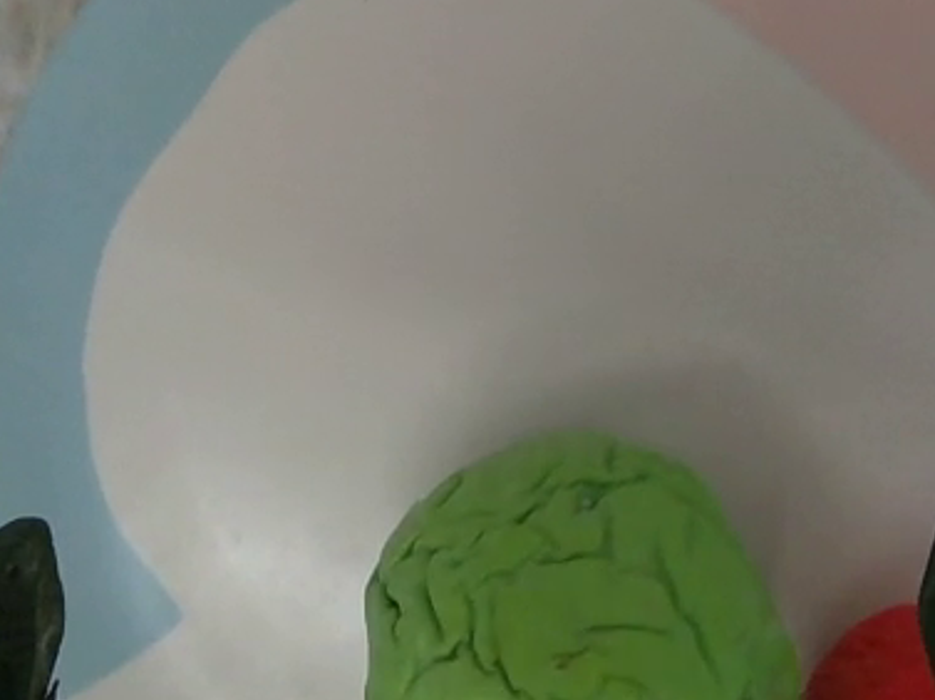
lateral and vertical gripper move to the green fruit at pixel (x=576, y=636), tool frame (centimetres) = right by 1.2, then down by 3.7
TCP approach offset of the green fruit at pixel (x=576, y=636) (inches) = 0.9
